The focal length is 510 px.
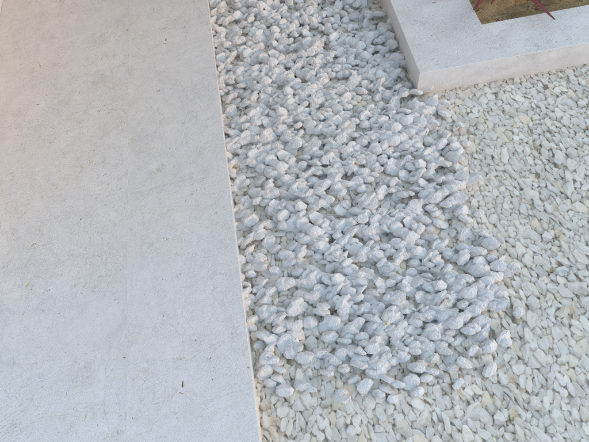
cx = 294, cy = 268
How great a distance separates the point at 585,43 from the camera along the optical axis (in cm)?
206

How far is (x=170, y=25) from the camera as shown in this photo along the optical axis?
2457 millimetres

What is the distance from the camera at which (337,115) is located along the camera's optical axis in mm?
2096

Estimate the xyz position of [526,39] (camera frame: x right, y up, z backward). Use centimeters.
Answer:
(96, 95, -210)

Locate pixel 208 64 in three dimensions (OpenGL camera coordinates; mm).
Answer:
(-389, 923, -2295)

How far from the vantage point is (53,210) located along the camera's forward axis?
197 cm

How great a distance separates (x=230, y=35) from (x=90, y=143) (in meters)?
0.87

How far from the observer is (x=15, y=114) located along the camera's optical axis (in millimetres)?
2254

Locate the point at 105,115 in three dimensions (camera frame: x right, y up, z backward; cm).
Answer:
(-82, 66, -220)

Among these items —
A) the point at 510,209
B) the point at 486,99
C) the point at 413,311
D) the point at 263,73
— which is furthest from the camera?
the point at 263,73

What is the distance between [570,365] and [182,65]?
197cm

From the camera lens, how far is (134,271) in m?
1.81

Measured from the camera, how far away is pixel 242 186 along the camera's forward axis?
2001mm

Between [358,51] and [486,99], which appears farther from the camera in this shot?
[358,51]

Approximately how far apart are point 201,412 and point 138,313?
0.42m

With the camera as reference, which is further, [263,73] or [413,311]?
[263,73]

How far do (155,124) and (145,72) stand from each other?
341mm

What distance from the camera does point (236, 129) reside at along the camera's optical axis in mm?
2125

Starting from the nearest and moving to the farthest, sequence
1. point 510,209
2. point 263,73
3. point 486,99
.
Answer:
point 510,209
point 486,99
point 263,73

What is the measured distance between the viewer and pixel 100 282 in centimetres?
180

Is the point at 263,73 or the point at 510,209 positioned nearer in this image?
the point at 510,209

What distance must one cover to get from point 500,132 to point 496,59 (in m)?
0.31

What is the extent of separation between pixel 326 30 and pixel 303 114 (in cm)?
56
